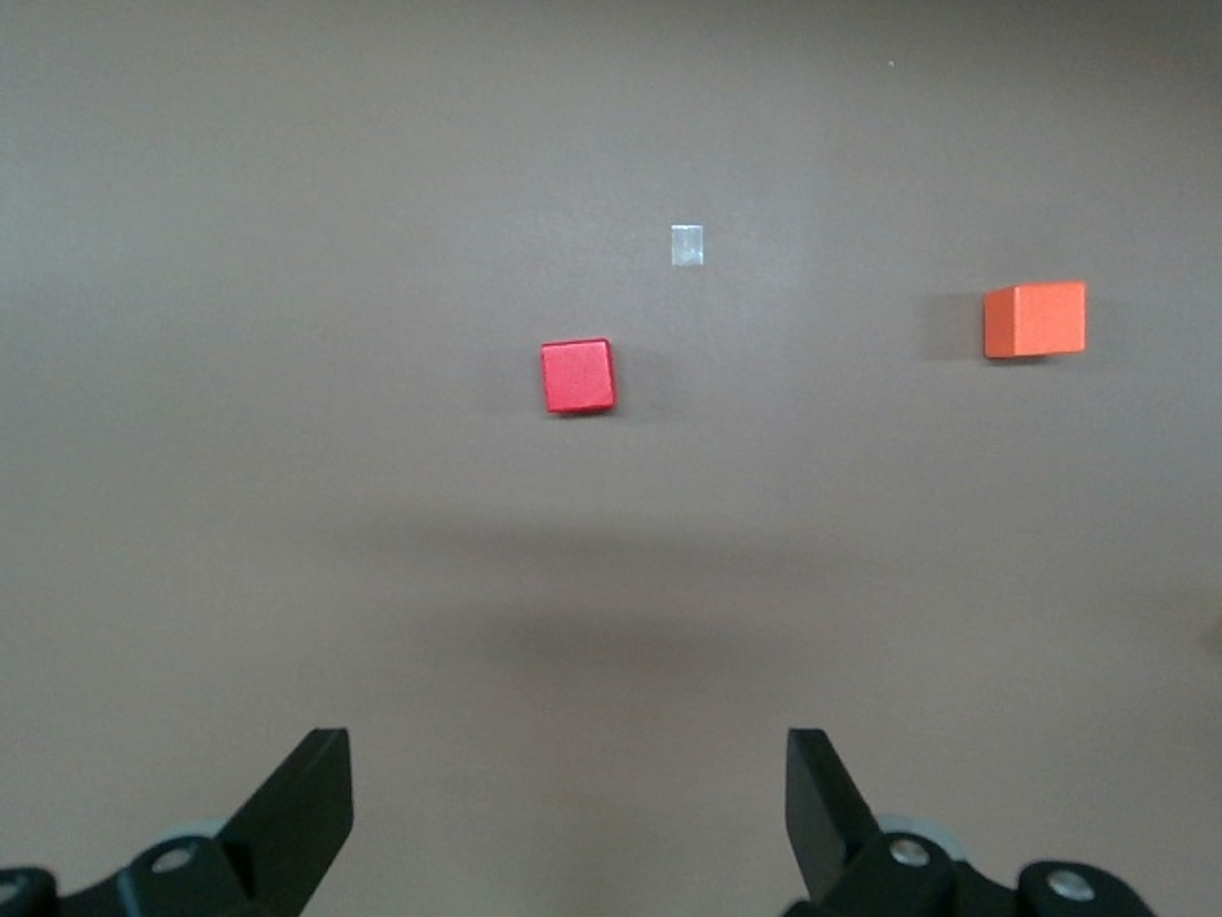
1. For someone standing across from the camera and looking straight back at it, is the red block at [579, 373] to the right or left of the orange block at [1033, 319]?
right
2. If the robot kept only the right half of the image, would the orange block at [1033, 319] still be visible?
yes
